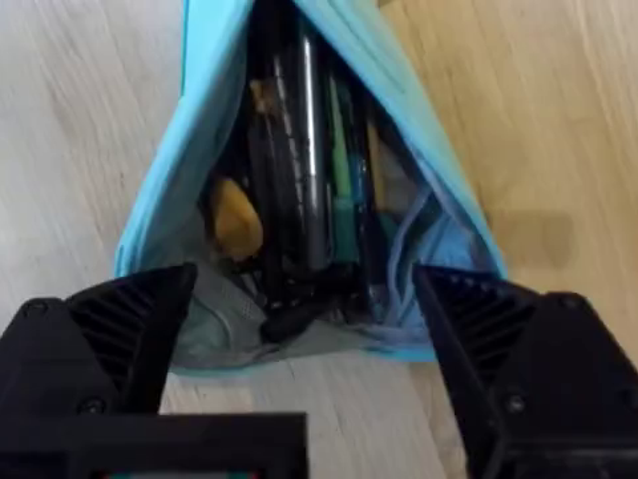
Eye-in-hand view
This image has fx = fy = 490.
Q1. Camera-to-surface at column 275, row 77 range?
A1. about 217 mm

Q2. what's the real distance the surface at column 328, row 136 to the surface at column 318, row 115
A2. about 11 mm

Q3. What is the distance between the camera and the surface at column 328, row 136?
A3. about 220 mm

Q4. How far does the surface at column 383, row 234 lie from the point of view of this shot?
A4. about 236 mm

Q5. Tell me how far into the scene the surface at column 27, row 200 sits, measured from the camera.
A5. about 262 mm

